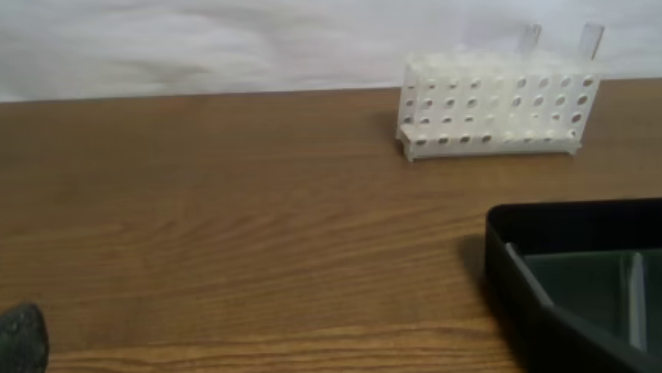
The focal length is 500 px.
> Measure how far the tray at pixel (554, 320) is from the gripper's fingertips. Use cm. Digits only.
5.0
